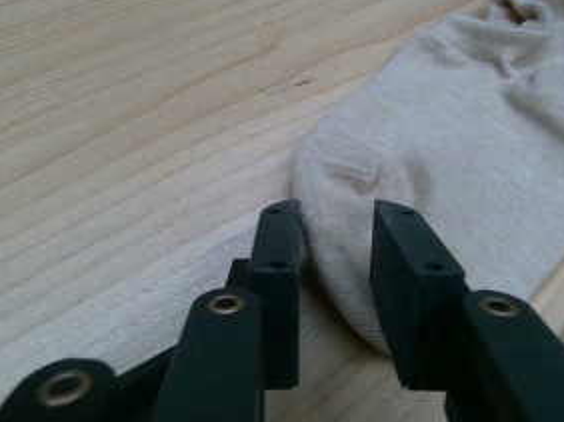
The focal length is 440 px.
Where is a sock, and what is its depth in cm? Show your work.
Pixel: (495, 133)
Endpoints: (390, 65), (563, 253)
Size in pixels = sqrt((563 - 390)^2 + (253 - 65)^2) = 255 px
Physical size ≈ 8.4 cm
Distance = focal length * physical size / size in pixels = 440 * 8.4 / 255 = 14.5 cm
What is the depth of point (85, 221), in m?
0.116
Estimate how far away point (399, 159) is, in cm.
12.0
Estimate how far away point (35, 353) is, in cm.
9.8
